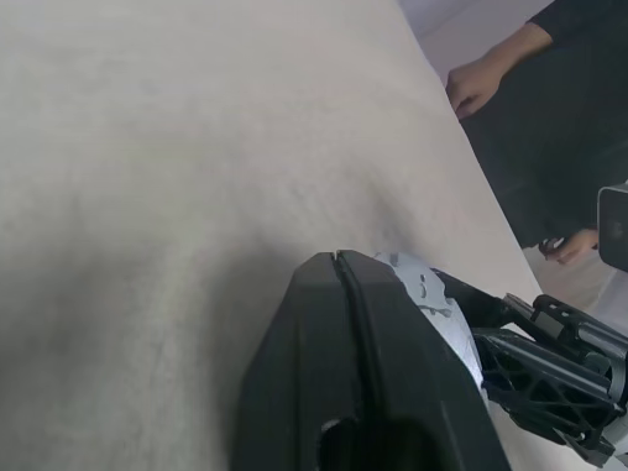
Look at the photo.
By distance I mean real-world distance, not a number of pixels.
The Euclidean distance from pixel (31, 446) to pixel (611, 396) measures 20.5 cm.
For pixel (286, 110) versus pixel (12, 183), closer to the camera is pixel (12, 183).
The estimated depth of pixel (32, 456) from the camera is 7.5 cm.
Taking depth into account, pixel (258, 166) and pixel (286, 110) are 4.8 cm apart.
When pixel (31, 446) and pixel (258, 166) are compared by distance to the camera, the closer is pixel (31, 446).
